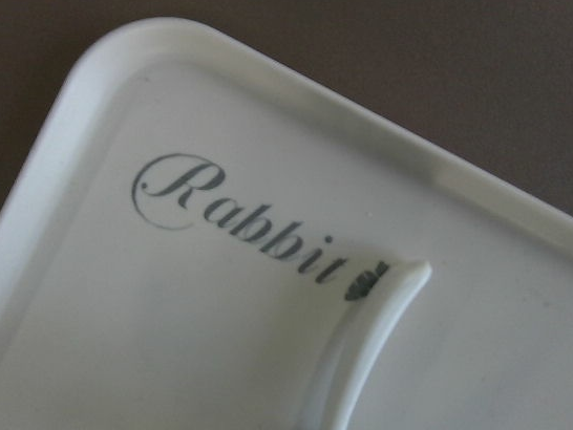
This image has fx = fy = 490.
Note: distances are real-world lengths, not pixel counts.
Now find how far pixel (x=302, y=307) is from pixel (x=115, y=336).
Between pixel (x=115, y=336) and pixel (x=302, y=307), the distance is 6.3 cm.
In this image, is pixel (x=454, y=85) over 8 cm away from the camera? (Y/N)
Y
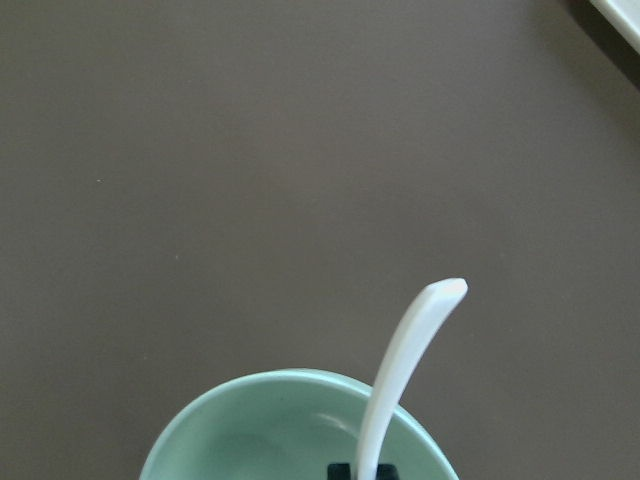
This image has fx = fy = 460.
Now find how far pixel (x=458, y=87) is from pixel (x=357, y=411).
Between pixel (x=357, y=411) and pixel (x=458, y=87), the distance is 15.3 cm.
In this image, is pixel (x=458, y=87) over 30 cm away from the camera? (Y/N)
N
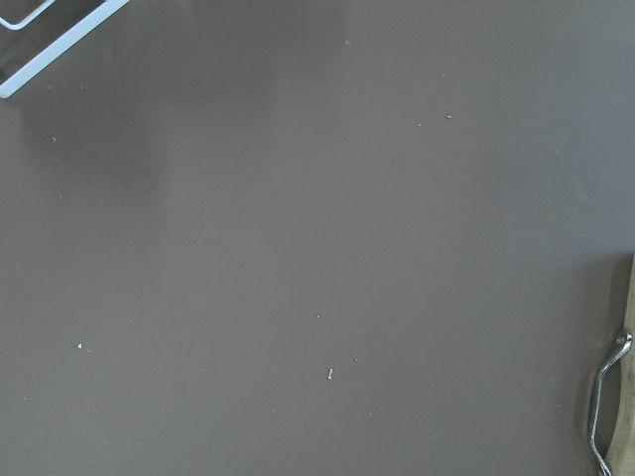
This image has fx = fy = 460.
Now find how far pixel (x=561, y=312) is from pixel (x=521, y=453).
Between pixel (x=521, y=453) and pixel (x=561, y=312), the distance is 11.0 cm.
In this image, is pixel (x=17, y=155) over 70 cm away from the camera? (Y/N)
N
